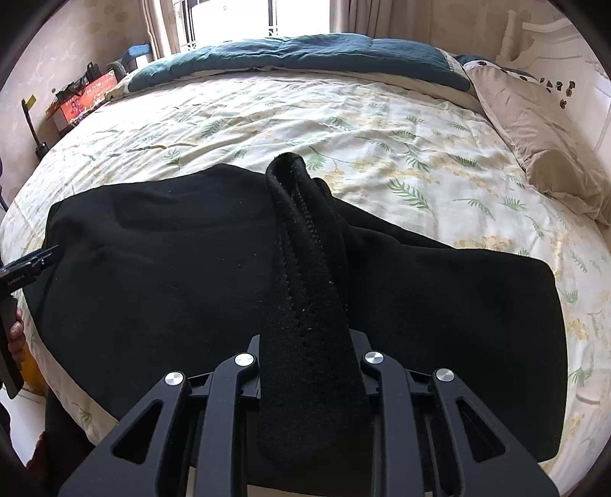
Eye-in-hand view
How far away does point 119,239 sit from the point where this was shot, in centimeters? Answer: ~16.4 cm.
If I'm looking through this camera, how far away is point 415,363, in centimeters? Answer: ~10.9 cm.
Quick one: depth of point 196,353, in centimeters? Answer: ~12.3 cm.
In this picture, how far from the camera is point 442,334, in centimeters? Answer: ~11.2 cm.
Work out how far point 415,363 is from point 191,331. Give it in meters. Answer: ~0.134 m.
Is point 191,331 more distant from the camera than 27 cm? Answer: Nope.
